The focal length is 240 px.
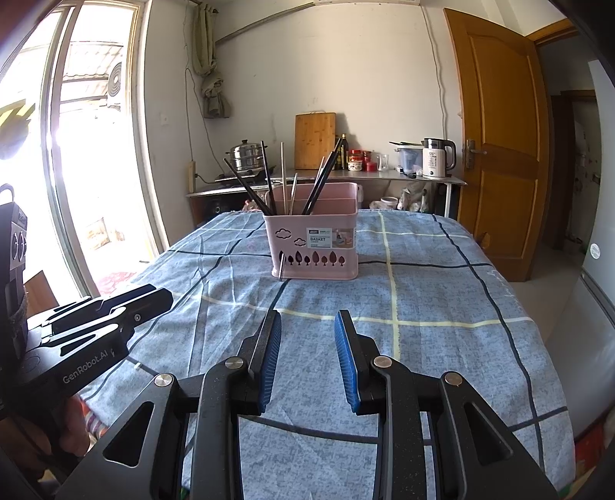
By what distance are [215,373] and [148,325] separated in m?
0.312

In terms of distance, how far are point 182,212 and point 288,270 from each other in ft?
4.803

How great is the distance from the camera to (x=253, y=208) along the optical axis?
4.955 feet

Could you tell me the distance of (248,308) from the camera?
32.9 cm

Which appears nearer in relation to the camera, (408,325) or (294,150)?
(408,325)

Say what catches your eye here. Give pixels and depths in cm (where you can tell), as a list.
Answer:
- wooden door (496, 146)
- white kettle (436, 158): 107.8 cm
- steel pot (248, 156): 148.3 cm
- cutting board (315, 140): 157.6 cm
- counter (346, 175): 136.7 cm

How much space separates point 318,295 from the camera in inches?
13.70

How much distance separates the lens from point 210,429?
4.7 cm

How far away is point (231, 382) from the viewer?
2.70 inches

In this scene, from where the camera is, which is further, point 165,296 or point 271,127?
point 271,127

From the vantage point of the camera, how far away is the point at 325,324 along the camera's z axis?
0.954 ft

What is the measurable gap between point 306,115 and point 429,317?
170.2 cm

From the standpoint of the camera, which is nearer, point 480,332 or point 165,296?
point 165,296

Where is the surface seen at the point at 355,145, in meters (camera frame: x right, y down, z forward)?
(0.367, -0.825, 1.577)

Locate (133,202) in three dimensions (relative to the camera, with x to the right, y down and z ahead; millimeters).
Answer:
(-1214, -391, 1317)

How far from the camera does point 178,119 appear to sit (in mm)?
1296

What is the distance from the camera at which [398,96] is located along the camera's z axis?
1.316m

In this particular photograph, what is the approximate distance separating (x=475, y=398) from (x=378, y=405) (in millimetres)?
34
